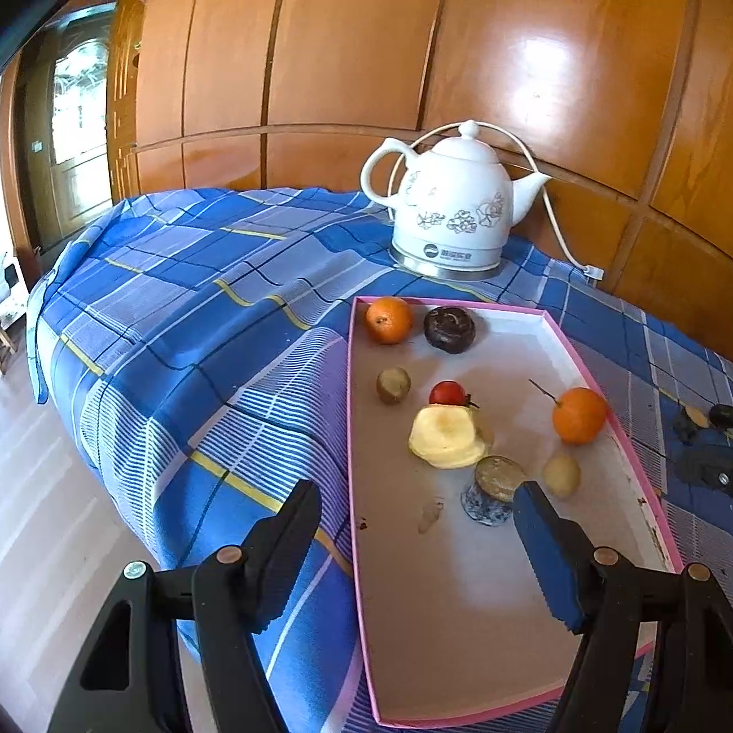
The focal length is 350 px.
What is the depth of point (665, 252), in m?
0.42
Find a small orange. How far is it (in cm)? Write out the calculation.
Position in the image: (389, 316)
Edges: (365, 320), (412, 320)
Size in pixels = 412 − 365 = 47 px
Physical size ≈ 3.8 cm
Distance = focal length × physical size ÷ size in pixels = 350 × 3.8 ÷ 47 = 28.3 cm
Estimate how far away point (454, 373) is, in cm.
28.0
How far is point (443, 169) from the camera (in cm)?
33.2
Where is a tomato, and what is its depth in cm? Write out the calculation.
Position in the image: (445, 393)
Edges: (430, 391), (467, 394)
Size in pixels = √((467 − 430)² + (394 − 391)²) = 37 px
Physical size ≈ 2.5 cm
Distance = focal length × physical size ÷ size in pixels = 350 × 2.5 ÷ 37 = 23.6 cm
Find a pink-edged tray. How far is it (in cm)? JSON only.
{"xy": [464, 642], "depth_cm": 14.0}
